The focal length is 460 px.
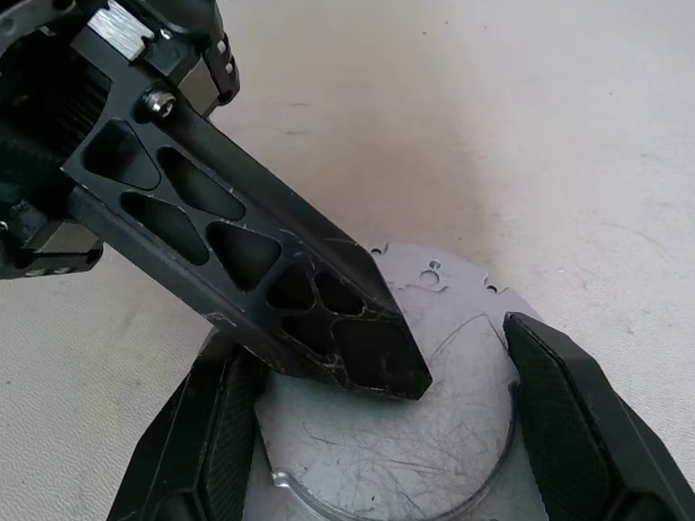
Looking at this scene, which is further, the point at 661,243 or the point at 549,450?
the point at 661,243

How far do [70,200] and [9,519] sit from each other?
0.275 feet

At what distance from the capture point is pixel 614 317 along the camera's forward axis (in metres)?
0.143

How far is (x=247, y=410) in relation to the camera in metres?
0.083

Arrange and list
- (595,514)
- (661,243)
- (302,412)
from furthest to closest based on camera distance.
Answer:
(661,243) → (302,412) → (595,514)

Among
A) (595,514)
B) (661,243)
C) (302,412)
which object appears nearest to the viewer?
(595,514)

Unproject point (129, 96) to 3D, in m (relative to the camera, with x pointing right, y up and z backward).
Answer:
(-0.033, 0.025, -0.068)

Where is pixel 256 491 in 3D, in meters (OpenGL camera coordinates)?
(-0.016, -0.042, -0.082)

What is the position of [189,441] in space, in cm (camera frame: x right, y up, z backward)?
(-2.3, -2.6, -6.5)

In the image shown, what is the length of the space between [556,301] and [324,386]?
0.091 meters

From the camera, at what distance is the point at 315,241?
7.3cm

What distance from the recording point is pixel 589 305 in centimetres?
14.6

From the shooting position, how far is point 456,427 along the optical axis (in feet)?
0.281

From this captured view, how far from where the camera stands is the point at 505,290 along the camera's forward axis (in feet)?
0.358

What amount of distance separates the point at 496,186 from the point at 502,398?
11.1 centimetres

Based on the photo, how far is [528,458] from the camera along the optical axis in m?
0.086

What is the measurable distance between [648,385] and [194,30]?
142mm

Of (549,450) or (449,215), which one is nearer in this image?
(549,450)

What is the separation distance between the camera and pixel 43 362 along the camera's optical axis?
0.128m

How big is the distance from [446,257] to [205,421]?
0.070 meters

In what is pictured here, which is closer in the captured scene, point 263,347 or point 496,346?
point 263,347

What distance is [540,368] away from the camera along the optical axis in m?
0.084

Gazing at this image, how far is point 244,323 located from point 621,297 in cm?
12.8
